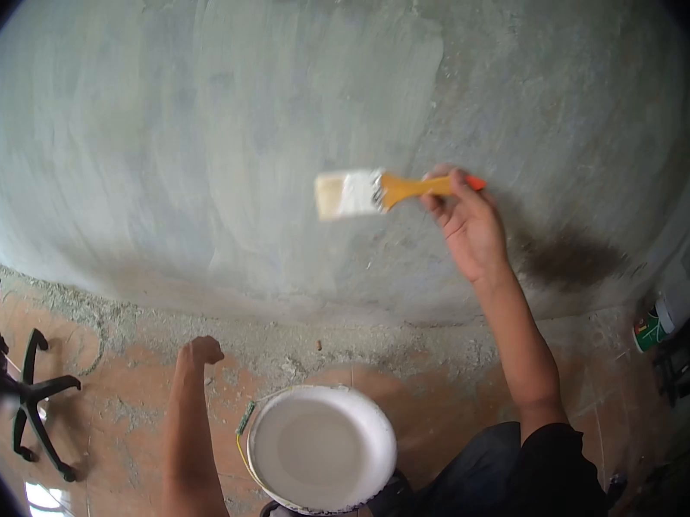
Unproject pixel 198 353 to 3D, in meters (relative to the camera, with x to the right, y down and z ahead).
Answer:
(-0.255, 0.167, 0.389)

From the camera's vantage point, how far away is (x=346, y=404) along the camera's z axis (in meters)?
0.509

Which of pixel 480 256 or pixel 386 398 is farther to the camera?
pixel 386 398

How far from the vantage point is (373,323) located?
0.819 m

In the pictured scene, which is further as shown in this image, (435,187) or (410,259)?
(410,259)

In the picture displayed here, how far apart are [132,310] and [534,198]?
1.231 metres

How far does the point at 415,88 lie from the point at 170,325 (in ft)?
2.940

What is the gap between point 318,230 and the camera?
1.715 feet

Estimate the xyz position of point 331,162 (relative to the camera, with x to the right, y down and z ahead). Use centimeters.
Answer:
(-2.2, -15.7, 41.5)

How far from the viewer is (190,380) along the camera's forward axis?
31.6 centimetres

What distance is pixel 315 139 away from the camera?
0.383 m

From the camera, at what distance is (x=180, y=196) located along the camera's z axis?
0.430 m

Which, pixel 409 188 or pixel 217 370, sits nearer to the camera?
pixel 409 188

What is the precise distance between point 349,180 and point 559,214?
0.620m

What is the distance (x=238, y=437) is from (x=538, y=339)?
0.514m

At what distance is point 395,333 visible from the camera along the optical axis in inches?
32.84

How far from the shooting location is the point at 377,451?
459mm

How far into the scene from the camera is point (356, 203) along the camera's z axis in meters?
0.294

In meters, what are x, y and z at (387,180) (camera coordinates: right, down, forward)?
(0.046, -0.086, 0.281)

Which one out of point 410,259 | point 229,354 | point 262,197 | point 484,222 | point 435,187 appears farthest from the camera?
point 229,354

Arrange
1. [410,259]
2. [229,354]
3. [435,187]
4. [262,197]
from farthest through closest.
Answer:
[229,354]
[410,259]
[262,197]
[435,187]

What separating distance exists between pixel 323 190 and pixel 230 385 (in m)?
0.613

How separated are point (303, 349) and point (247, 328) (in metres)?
0.185
